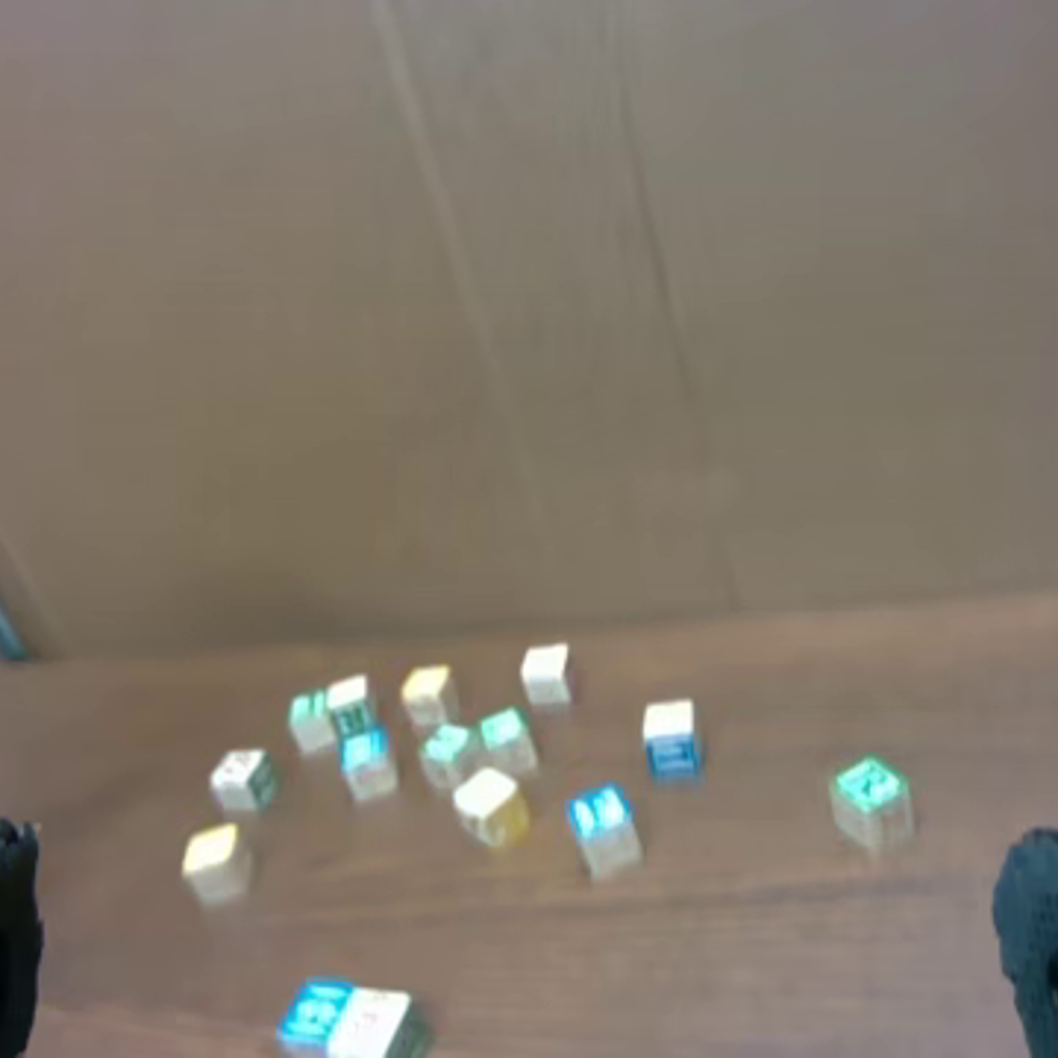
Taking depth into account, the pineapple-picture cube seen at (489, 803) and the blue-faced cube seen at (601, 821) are 74 mm apart.
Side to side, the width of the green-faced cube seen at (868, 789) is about 41 mm.
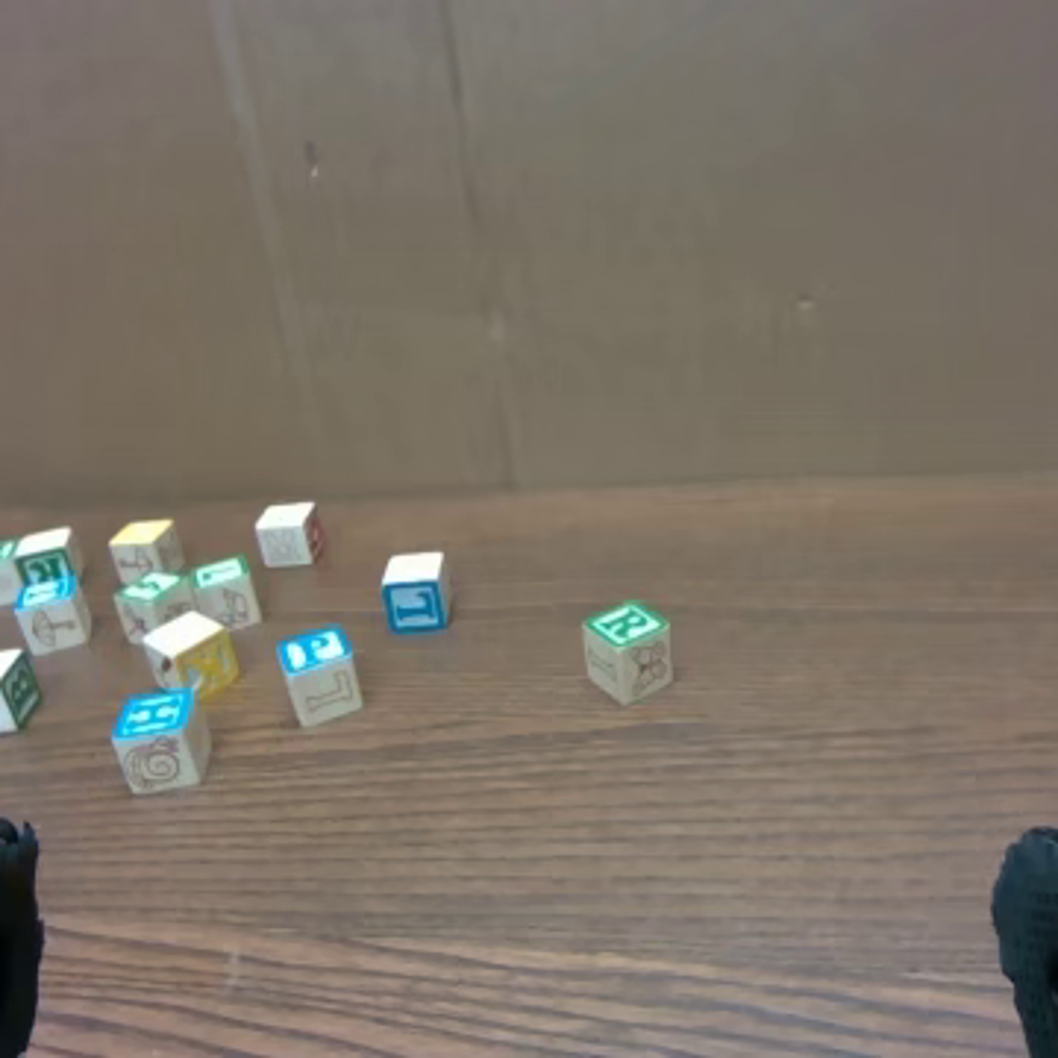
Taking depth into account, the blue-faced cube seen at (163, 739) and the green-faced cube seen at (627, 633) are 199 mm apart.
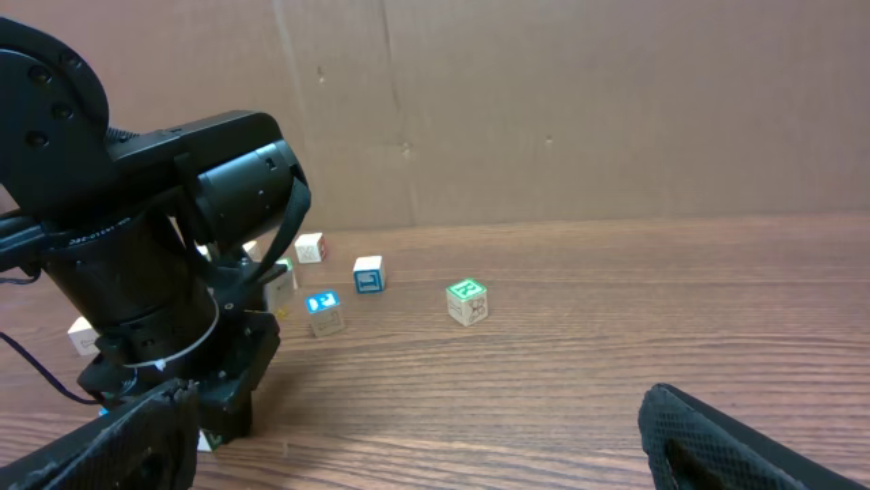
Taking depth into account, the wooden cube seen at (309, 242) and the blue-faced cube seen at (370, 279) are 130 mm apart.
